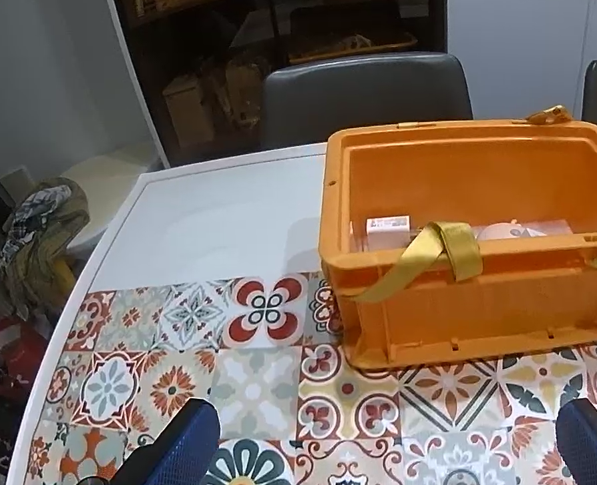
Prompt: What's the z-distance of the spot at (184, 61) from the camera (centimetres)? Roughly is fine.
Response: Approximately 129 centimetres.

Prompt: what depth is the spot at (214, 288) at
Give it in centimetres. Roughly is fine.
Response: It's 49 centimetres away.

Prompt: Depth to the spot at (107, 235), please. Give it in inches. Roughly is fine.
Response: 25 inches, roughly.

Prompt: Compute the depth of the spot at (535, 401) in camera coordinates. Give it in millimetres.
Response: About 297 millimetres from the camera.

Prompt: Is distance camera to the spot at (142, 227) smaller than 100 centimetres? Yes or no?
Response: Yes

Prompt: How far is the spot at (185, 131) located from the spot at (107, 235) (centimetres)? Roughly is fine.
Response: Approximately 73 centimetres.

